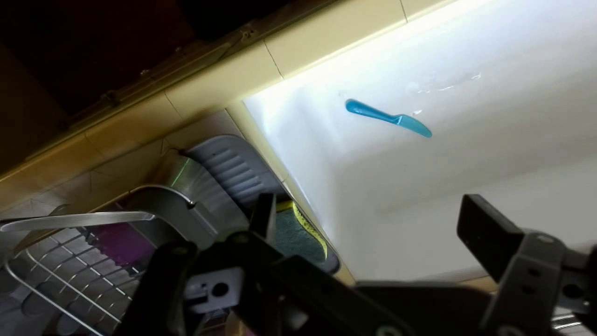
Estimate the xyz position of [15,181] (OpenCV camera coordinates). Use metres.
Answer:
(-0.471, 0.020, 0.564)

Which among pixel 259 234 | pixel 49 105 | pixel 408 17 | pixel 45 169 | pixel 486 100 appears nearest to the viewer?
pixel 259 234

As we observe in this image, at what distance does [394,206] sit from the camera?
0.755 metres

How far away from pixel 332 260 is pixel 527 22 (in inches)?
18.64

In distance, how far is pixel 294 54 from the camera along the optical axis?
15.82 inches

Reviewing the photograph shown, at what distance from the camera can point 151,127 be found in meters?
0.481

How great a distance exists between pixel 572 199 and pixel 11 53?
1.935m

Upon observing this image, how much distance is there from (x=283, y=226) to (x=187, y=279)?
39.0 cm

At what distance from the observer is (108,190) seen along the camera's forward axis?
0.492 metres

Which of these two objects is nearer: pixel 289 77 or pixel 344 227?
pixel 289 77

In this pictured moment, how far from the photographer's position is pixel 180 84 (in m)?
0.443

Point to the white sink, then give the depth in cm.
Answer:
(466,173), 68.7 cm

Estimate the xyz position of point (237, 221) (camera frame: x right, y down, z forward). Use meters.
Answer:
(-0.088, 0.071, 0.469)

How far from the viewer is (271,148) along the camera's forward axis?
1.679 feet

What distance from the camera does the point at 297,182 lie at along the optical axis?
0.550 meters

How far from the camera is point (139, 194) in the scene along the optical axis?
0.392m

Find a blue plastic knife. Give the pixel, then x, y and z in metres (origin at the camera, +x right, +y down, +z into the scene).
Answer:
(389, 118), at (0.164, -0.095, 0.632)

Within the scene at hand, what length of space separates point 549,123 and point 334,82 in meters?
0.394

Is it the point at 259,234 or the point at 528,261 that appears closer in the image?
the point at 528,261

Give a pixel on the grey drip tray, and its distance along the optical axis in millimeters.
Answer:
[228,170], 464 millimeters
